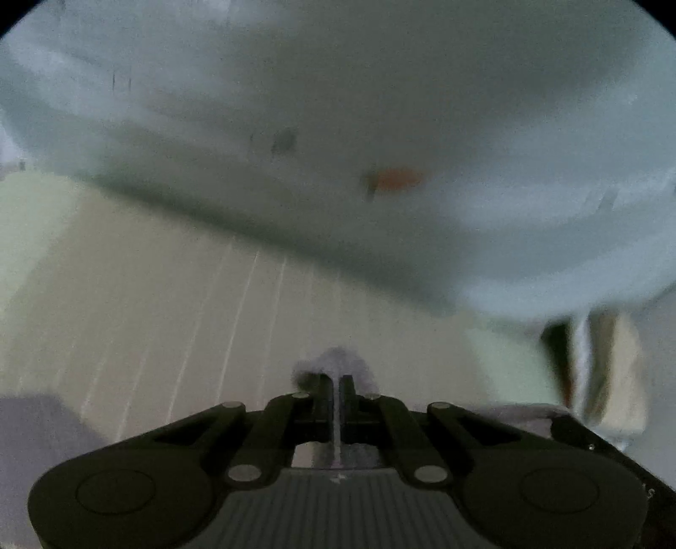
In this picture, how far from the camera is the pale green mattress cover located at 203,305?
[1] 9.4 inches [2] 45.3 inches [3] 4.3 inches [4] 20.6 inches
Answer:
[1] 9.4 inches
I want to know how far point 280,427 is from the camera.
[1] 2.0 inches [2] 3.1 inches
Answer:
[2] 3.1 inches
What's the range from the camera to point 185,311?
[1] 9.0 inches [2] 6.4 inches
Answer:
[1] 9.0 inches
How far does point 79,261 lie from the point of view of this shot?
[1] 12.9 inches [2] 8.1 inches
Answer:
[2] 8.1 inches
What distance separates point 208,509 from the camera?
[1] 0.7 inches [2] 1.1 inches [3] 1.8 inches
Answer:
[3] 1.8 inches
